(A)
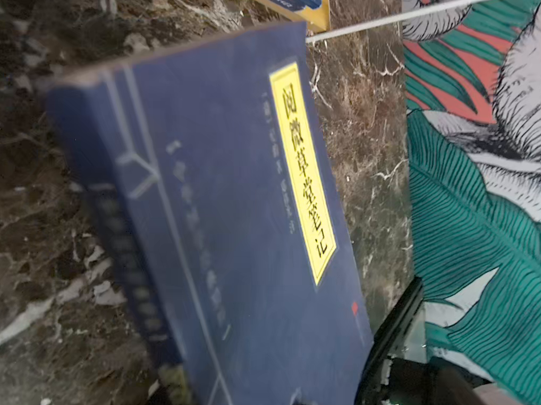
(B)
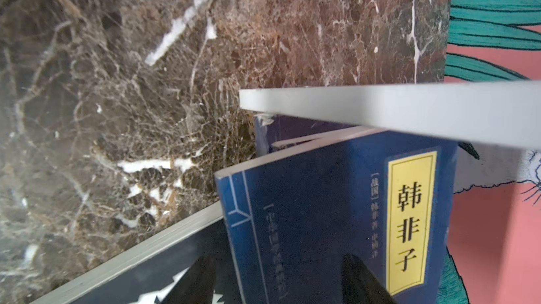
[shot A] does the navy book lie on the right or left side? left
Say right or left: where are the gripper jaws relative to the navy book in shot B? left
